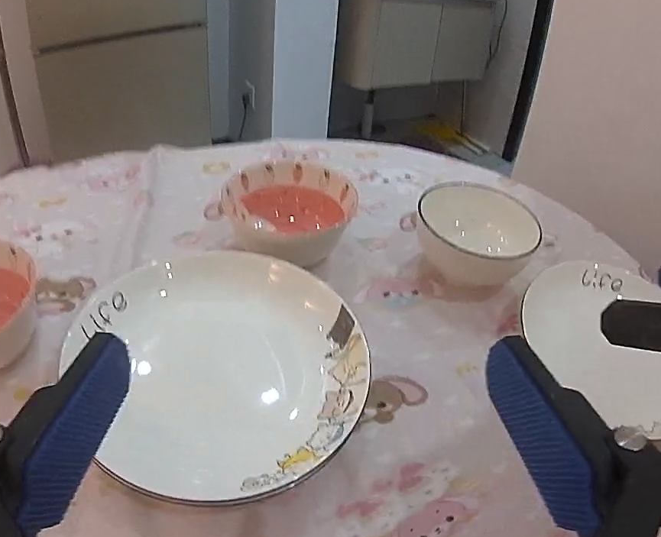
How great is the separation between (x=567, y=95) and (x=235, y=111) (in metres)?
1.514

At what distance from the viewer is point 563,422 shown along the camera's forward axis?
79mm

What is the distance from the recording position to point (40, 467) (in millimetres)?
64

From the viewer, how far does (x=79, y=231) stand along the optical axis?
1.410 feet

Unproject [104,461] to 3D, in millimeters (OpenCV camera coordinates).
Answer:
(-125, 114, 228)

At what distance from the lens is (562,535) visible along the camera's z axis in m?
0.244

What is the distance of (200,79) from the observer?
1283 mm

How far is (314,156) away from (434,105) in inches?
84.84

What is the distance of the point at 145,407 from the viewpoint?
288mm

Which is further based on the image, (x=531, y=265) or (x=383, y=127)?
(x=383, y=127)

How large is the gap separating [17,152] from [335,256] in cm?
161.1

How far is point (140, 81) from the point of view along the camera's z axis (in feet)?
3.904

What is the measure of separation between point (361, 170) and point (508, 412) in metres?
0.498

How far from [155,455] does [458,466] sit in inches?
7.62

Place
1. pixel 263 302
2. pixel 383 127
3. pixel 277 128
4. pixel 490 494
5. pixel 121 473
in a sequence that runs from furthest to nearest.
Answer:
1. pixel 383 127
2. pixel 277 128
3. pixel 263 302
4. pixel 490 494
5. pixel 121 473

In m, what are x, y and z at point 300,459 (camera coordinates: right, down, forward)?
(-0.016, 0.110, 0.253)

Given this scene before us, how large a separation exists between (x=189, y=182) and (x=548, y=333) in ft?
1.346

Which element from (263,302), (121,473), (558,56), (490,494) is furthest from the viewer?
(558,56)

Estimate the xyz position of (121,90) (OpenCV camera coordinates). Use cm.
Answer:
(-59.7, -49.8, 117.7)

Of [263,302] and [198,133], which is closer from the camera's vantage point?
[263,302]

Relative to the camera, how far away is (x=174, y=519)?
0.240 m

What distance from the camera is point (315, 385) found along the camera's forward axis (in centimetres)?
31.4

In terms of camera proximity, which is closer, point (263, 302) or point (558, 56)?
point (263, 302)
